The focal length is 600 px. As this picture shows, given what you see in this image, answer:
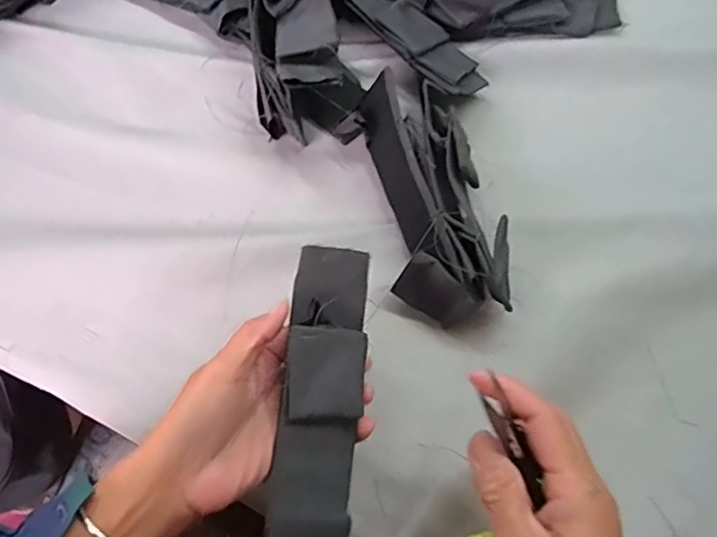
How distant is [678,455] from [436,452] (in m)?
0.163

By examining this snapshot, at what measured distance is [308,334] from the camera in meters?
0.344

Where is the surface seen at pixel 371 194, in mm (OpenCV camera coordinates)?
(9, -58, 469)

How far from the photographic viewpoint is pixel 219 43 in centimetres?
50.9

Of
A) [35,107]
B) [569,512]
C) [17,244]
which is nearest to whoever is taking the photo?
[569,512]

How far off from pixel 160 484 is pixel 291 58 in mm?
291

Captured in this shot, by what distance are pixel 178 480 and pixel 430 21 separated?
1.307ft

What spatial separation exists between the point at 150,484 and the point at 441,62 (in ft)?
1.208

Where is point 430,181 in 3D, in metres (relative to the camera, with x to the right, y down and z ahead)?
(0.049, -0.060, 0.421)

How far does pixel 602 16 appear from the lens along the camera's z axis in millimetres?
523

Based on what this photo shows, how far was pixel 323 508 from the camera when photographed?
331mm

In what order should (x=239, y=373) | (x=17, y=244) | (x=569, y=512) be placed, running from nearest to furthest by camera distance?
(x=569, y=512)
(x=239, y=373)
(x=17, y=244)

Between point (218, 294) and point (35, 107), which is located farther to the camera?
point (35, 107)

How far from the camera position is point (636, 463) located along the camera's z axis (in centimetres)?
40.7

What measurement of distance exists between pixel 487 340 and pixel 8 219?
1.215ft

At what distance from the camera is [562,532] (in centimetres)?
27.0

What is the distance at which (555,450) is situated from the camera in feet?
0.947

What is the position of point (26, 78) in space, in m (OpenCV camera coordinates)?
(-0.290, -0.166, 0.504)

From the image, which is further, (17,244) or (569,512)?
(17,244)

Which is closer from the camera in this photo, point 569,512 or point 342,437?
point 569,512

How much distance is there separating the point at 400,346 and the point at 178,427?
0.551ft

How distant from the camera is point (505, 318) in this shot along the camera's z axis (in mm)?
424

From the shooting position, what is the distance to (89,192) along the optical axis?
46.3cm
